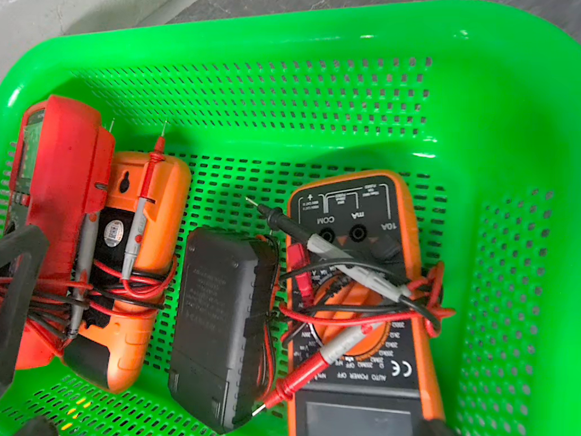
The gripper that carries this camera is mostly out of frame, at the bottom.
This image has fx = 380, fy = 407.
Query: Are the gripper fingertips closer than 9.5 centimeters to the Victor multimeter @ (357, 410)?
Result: No
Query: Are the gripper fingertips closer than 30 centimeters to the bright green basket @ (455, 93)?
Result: Yes
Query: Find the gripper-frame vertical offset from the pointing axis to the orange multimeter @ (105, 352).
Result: Down: 11.5 centimeters
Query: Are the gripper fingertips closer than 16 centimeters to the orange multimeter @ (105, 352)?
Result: No
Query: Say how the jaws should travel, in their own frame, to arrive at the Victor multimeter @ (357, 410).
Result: Right: 6.0 centimeters, down: 8.8 centimeters, forward: 7.6 centimeters
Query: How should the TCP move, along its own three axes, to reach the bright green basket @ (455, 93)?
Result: Right: 10.5 centimeters, up: 5.5 centimeters, forward: 13.3 centimeters
